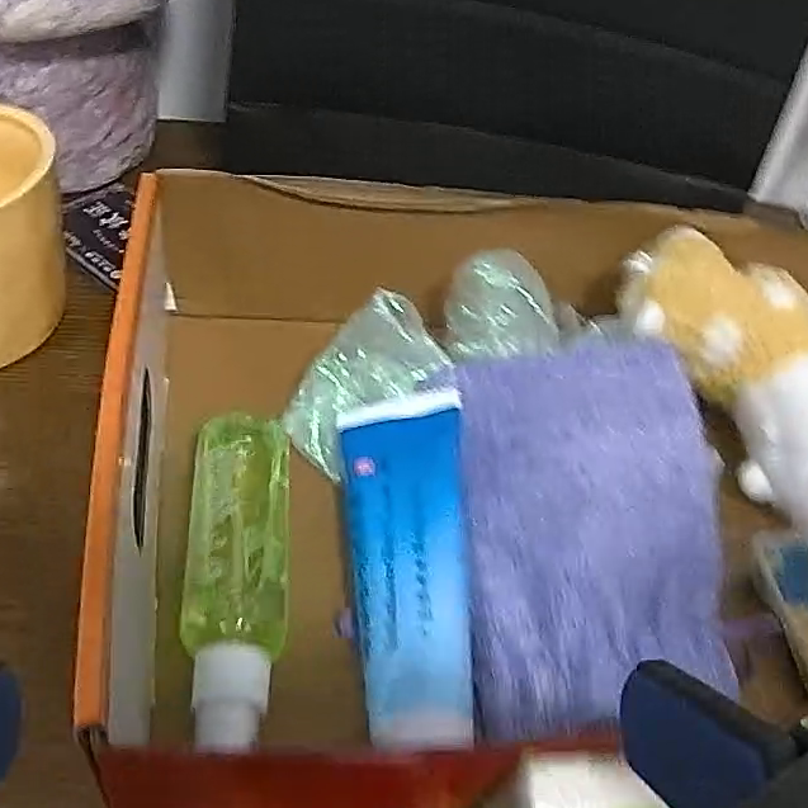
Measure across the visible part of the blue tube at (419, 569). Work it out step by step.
Physical size ≈ 3.8 cm
Opposite edges: (349, 573), (469, 567)
Size in the image = sqrt((469 - 349)^2 + (573 - 567)^2) = 120 px
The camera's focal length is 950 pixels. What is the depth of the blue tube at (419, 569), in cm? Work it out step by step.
Distance from the camera = focal length * physical size / size in the image = 950 * 3.8 / 120 = 30.1 cm
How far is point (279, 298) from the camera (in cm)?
39.1
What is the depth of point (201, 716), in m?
0.263
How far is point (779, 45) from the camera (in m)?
0.357
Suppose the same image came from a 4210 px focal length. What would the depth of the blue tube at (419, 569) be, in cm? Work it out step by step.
Distance from the camera = focal length * physical size / size in the image = 4210 * 3.8 / 120 = 133.3 cm
